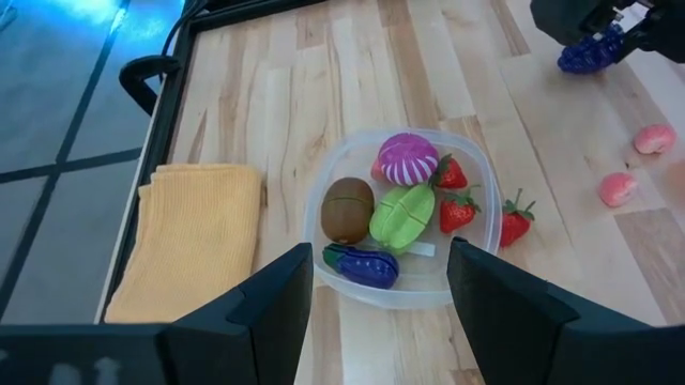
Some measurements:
Which edge of the image, right or left, should be trimmed inward to remove the dark purple aubergine while keeping the strawberry at (x=517, y=218)?
left
Using top-left origin pixel coordinates, which of the dark purple aubergine or the brown fruit at (x=348, y=199) has the maximum vertical coordinate?
the dark purple aubergine
Turned a quarter turn counterclockwise, would the strawberry at (x=517, y=218) sit above the dark purple aubergine in the picture?
yes
If this photo were cut into a left photo and a right photo, which one, right or left, would the orange cloth at (x=198, y=208) mostly fit into?
left
